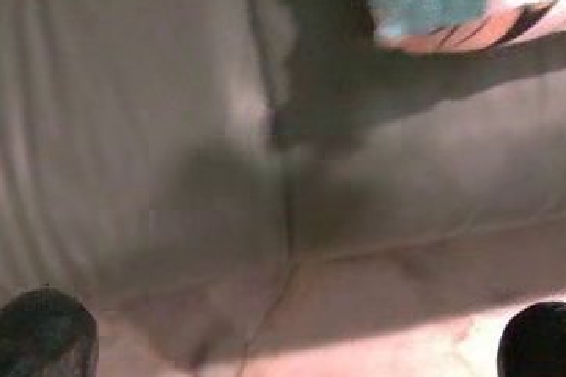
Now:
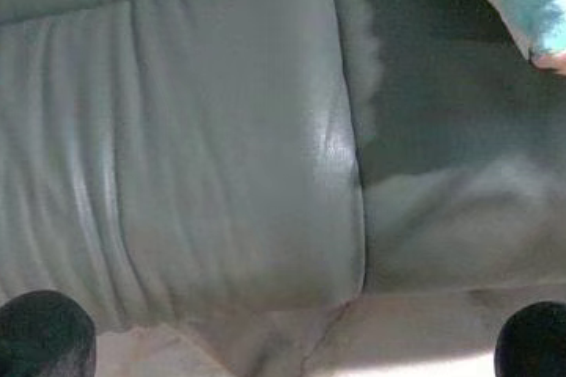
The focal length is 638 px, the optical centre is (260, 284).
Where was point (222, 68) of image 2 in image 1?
[133, 33]
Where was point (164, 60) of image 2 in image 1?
[73, 28]
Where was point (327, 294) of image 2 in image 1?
[256, 265]
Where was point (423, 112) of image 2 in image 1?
[337, 66]
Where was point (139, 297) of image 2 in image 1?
[62, 273]
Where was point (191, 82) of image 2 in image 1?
[102, 48]
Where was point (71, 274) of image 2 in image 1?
out of view
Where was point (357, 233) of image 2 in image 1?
[281, 191]
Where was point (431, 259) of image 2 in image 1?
[356, 216]
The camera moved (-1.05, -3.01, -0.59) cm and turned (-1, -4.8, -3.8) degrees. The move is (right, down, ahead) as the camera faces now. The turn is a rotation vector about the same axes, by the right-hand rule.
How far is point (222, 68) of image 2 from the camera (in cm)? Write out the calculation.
In image 1: (133, 33)
Lens distortion: small
Without the rotation = (133, 33) rotated by (1, 4.8, 3.8) degrees = (204, 17)
Parallax in y = 17 − 68 = -51 px
Pixels from centre = 17 − 284 = -267 px
Depth = (focal length × move down − pixels from centre × move ahead) ÷ parallax = (638 × (-3.01) − (-267) × (-0.59)) ÷ (-51) = (-1920.38 − 157.53) ÷ (-51) = -2077.91 ÷ (-51) = 40.7 cm
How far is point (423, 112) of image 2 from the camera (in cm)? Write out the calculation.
In image 1: (337, 66)
Lens distortion: small
Without the rotation = (337, 66) rotated by (1, 4.8, 3.8) degrees = (408, 58)
Parallax in y = 58 − 112 = -54 px
Pixels from centre = 58 − 284 = -226 px
Depth = (focal length × move down − pixels from centre × move ahead) ÷ parallax = (638 × (-3.01) − (-226) × (-0.59)) ÷ (-54) = (-1920.38 − 133.34) ÷ (-54) = -2053.72 ÷ (-54) = 38.0 cm
